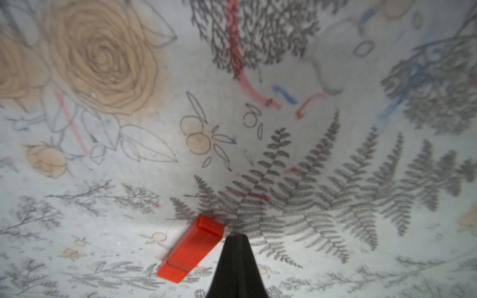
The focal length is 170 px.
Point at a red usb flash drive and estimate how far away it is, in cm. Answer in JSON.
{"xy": [202, 235], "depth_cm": 9.1}
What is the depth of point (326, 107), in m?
0.066
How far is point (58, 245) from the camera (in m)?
0.106
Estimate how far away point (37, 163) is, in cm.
7.9
